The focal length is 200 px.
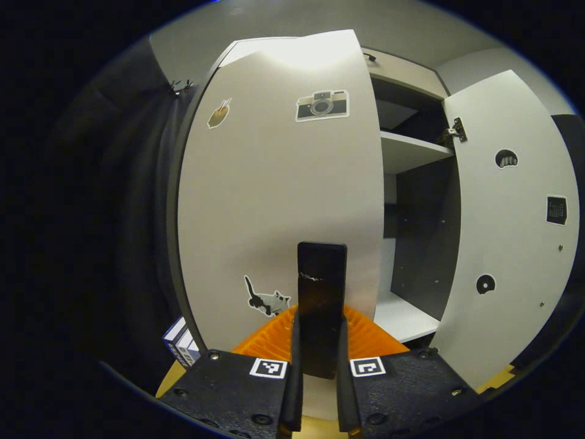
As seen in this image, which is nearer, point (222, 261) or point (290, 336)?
point (290, 336)

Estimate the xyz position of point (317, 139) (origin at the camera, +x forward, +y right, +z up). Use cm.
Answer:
(13.5, 1.7, 6.8)

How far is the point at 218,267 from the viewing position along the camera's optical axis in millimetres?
153

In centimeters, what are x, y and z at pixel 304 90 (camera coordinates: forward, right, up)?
(13.9, 0.6, 13.1)

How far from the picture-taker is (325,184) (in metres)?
0.134

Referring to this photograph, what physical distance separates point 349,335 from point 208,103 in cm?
25.5

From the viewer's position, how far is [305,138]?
0.137 meters

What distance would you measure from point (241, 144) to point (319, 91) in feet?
0.281

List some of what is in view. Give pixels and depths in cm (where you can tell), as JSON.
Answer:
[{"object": "cat sticker", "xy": [266, 300], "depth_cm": 14.5}, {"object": "white shelf", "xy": [412, 152]}]

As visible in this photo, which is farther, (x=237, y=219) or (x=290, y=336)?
(x=237, y=219)

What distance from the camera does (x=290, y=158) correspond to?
139mm

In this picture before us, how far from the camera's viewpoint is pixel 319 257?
10.5 centimetres

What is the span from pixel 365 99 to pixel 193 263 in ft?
0.721

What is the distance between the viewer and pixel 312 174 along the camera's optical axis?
13.6 cm

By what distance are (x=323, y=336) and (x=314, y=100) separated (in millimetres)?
201

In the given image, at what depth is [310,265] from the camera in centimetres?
10.6

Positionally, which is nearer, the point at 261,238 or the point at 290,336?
the point at 290,336

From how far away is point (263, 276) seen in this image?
0.145 m
